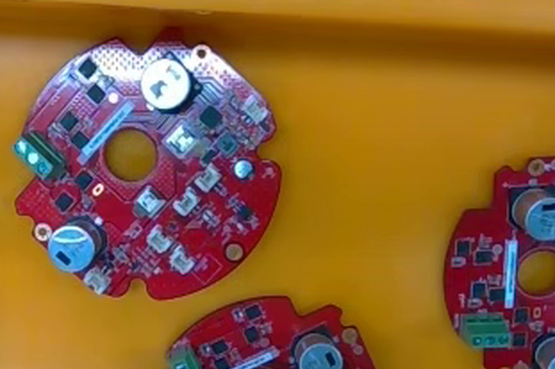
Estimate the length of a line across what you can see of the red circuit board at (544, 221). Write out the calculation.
Real size: about 7.4 cm
Edges: (544, 157), (544, 341)
Size in the image = 341 - 157 = 184 px
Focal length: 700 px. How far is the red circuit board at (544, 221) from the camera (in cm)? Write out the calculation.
Depth = focal length * real size / size in the image = 700 * 7.4 / 184 = 28.2 cm
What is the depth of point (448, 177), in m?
0.263
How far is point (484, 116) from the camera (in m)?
0.256
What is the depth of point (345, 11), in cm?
18.0
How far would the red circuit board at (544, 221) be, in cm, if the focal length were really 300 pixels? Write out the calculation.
Depth = focal length * real size / size in the image = 300 * 7.4 / 184 = 12.1 cm
